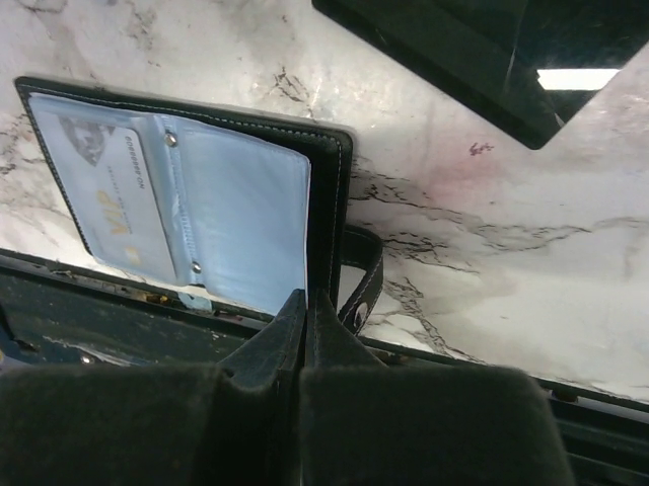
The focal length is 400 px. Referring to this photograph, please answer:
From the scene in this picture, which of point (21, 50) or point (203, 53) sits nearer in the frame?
point (203, 53)

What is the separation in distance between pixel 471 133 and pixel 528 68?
24 millimetres

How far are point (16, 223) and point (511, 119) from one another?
0.957ft

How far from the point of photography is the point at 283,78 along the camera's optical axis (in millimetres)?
141

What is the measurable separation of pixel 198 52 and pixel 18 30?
0.287 ft

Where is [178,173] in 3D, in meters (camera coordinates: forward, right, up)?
(0.177, -0.066, 0.032)

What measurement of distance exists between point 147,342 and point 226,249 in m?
0.146

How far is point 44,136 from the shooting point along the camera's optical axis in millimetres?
191

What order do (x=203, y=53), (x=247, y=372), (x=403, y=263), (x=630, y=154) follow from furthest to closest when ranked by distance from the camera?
1. (x=403, y=263)
2. (x=203, y=53)
3. (x=630, y=154)
4. (x=247, y=372)

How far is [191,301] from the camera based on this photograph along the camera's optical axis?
0.266 meters

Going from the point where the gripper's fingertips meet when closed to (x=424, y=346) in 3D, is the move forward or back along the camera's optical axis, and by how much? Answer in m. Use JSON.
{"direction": "forward", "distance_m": 0.047}

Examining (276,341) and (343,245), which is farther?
(343,245)

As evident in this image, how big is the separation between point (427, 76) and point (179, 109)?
0.324ft

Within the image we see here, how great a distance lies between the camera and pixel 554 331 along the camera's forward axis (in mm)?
165

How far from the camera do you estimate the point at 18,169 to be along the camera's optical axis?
0.222 meters

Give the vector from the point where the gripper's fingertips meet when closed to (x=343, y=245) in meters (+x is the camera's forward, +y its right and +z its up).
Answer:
(0.022, 0.013, 0.020)

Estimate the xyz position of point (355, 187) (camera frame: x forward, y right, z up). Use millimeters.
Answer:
(157, 11, 23)

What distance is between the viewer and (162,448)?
30mm

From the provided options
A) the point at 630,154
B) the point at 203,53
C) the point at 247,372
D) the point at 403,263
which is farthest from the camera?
the point at 403,263

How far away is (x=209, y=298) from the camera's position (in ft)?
0.842

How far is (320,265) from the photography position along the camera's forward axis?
0.176 m

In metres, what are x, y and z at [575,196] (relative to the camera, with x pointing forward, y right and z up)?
(0.131, 0.082, 0.016)

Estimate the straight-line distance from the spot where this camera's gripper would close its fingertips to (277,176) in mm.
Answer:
49

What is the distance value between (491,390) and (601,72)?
4.54 inches

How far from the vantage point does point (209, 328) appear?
25.7 centimetres

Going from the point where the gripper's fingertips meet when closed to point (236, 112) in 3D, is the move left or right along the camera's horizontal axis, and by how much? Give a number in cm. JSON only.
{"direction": "left", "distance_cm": 2.9}

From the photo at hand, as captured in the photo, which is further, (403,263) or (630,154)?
(403,263)
